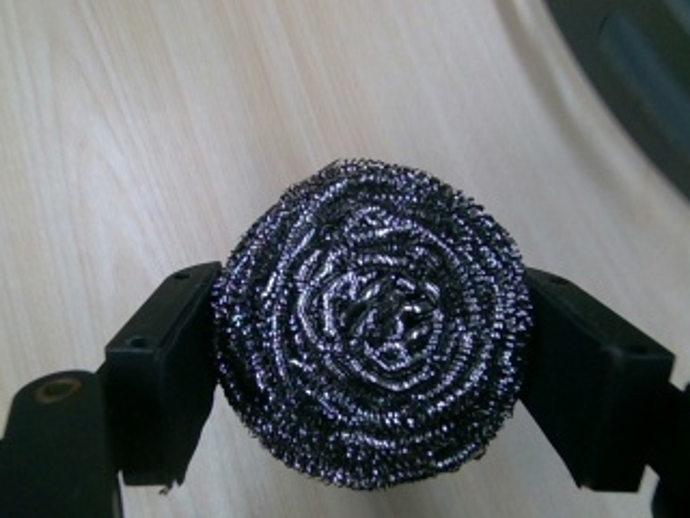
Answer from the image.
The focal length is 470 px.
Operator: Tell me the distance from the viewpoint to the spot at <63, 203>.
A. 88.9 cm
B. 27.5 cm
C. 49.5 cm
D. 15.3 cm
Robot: D
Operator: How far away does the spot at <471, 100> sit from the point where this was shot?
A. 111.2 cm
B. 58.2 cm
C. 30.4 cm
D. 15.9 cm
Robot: D
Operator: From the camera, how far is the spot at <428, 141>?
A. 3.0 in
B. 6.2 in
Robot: B
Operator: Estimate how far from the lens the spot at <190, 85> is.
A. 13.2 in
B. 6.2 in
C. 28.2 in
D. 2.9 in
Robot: B
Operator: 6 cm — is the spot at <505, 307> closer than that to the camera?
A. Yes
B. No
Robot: B
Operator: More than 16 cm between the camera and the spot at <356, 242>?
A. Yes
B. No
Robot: B
